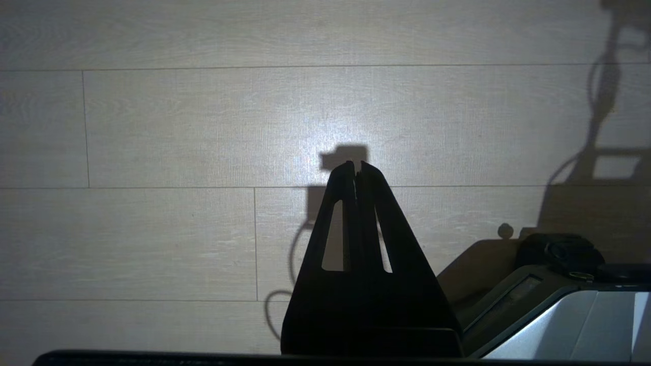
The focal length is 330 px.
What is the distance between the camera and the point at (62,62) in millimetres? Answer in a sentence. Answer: It's roughly 545 mm from the lens.
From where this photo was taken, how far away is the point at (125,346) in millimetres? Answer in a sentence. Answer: Its depth is about 581 mm.
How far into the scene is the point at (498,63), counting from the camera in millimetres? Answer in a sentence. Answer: I'd estimate 531 mm.
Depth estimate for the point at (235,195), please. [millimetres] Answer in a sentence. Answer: I'd estimate 553 mm.
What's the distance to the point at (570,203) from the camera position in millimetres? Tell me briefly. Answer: Estimated at 546 mm.
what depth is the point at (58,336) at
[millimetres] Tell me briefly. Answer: Approximately 582 mm.
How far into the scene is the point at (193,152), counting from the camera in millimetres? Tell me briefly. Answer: Close to 550 mm.
